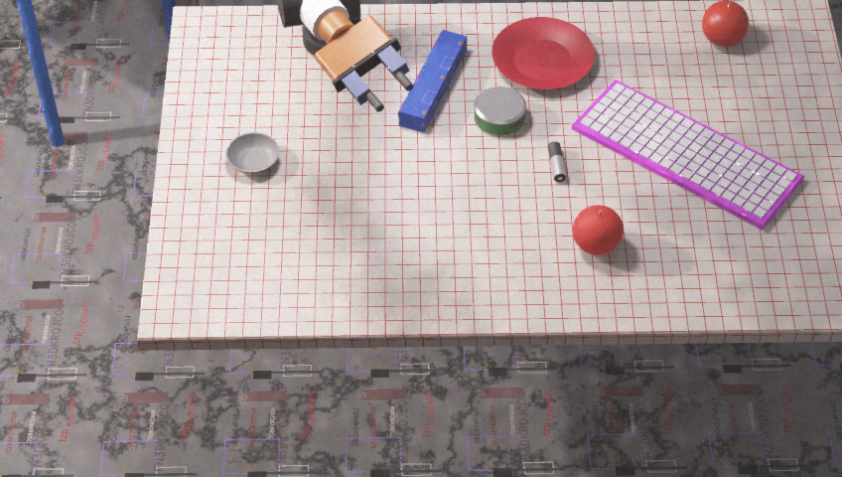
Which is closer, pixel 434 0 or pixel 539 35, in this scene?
pixel 539 35

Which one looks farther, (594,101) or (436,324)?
(594,101)

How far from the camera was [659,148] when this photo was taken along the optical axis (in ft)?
9.232

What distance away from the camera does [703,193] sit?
9.051ft

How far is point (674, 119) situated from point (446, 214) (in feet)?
1.374

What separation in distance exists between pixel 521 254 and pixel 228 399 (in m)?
0.805

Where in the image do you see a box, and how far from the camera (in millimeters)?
(432, 80), 2886 millimeters

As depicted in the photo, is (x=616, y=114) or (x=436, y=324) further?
(x=616, y=114)

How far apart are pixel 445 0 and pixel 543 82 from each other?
66.6 cm

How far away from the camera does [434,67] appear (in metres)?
2.906

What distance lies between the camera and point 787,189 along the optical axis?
9.063 ft

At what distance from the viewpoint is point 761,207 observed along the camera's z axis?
8.981ft

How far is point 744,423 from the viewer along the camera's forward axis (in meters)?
3.217

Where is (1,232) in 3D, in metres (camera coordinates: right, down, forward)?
(-0.843, -0.013, 3.511)

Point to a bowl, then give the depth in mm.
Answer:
[252, 152], 2827 mm

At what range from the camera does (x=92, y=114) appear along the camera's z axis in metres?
3.716

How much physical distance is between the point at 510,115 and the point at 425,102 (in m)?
0.141

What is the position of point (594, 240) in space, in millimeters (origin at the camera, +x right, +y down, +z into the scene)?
(262, 4, 2647)

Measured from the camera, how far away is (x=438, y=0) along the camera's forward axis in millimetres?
3527
